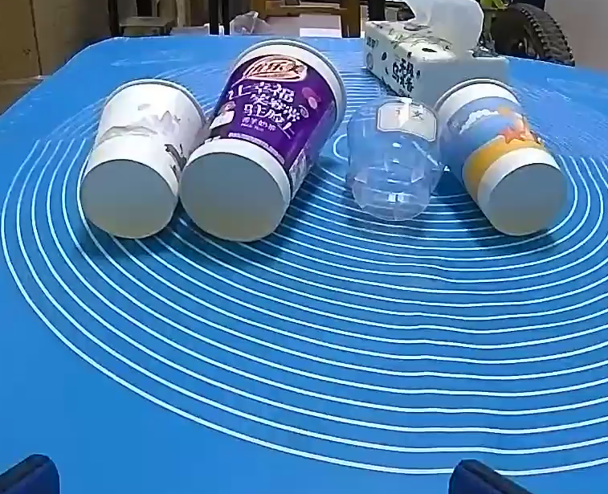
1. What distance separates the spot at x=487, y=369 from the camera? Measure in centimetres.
23.4
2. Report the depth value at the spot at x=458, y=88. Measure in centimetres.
35.1
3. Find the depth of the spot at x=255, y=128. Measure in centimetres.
29.1
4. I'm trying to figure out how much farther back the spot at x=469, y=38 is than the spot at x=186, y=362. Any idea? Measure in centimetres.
23.2
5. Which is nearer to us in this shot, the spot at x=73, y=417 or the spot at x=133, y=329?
spot at x=73, y=417
